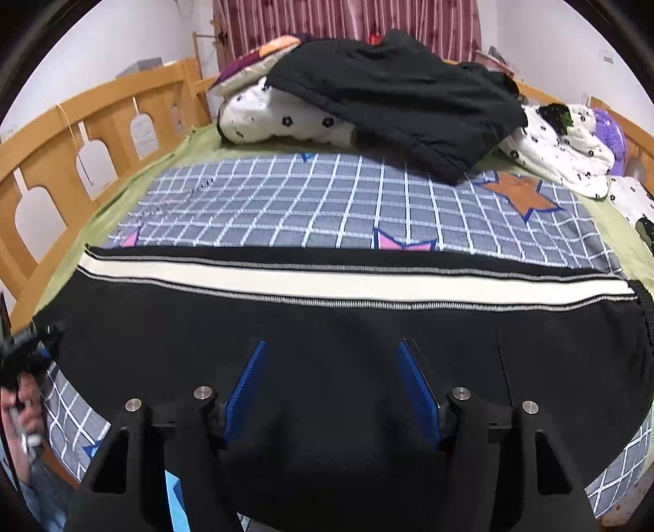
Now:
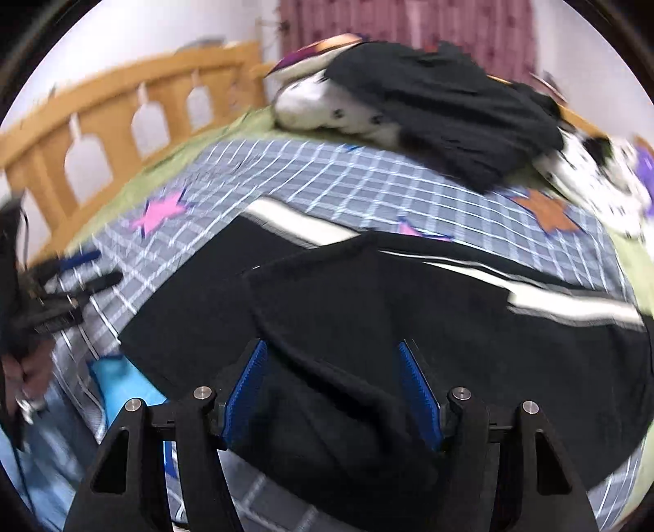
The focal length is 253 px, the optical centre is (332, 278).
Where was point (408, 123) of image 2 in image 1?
[365, 122]
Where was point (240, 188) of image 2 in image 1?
[197, 219]
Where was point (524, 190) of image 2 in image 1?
[493, 173]
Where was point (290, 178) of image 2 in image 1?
[248, 200]
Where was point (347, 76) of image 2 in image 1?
[293, 80]
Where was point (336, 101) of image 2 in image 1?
[283, 108]
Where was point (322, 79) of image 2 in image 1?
[266, 87]
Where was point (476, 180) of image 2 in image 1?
[443, 171]
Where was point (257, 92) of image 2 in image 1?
[199, 110]
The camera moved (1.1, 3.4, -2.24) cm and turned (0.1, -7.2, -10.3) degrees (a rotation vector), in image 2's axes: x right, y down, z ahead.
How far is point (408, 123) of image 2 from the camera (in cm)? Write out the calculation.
Same point in image 1: (365, 122)
Lens distortion: too large to triangulate
Depth ≈ 39.8 cm
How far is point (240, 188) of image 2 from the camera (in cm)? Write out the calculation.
Same point in image 1: (197, 219)
Lens distortion: too large to triangulate
Depth ≈ 41.9 cm
